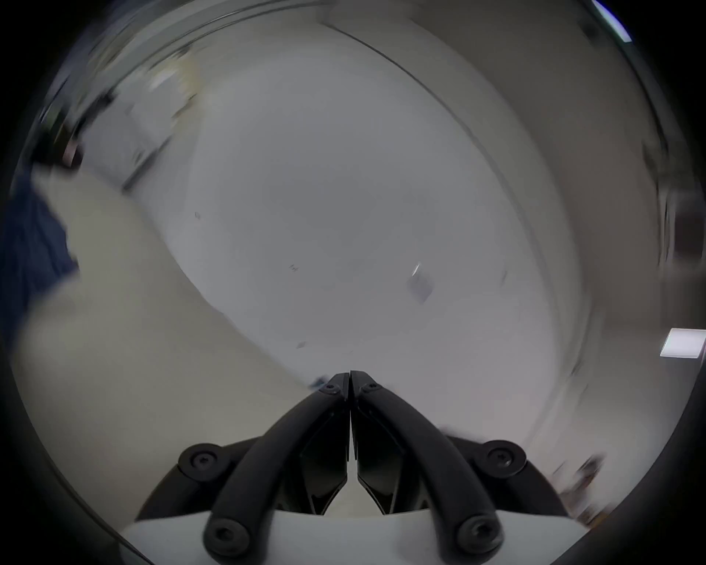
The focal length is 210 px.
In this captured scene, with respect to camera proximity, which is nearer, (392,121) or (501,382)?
(392,121)

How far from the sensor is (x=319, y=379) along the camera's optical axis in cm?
117.5

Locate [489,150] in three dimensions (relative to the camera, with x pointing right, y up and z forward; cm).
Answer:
(114.4, 111.8, 128.3)

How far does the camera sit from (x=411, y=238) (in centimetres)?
135.4

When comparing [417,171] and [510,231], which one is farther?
[510,231]

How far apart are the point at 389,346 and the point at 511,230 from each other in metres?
1.72

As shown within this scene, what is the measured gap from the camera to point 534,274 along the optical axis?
186.7 cm

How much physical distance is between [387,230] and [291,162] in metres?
0.74

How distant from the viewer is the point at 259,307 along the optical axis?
1.07 meters

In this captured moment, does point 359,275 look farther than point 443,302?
No

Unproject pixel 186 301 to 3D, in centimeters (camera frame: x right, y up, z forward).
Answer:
(-68.2, -7.7, 67.9)

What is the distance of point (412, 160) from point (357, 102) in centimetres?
63.2

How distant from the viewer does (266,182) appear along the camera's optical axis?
1068 millimetres

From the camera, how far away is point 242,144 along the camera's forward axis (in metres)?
1.00

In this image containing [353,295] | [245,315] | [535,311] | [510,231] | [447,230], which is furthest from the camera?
[535,311]

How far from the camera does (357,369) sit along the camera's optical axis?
4.109 ft

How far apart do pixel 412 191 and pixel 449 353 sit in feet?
4.13

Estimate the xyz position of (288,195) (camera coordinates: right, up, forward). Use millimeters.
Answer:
(-379, 510, 1109)

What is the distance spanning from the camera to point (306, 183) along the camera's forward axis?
1137 millimetres

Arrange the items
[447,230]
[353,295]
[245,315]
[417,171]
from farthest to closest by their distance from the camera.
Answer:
1. [447,230]
2. [417,171]
3. [353,295]
4. [245,315]

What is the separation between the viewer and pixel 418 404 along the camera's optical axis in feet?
4.65

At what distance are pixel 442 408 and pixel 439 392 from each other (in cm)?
20.2

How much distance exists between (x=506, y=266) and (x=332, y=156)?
1825mm
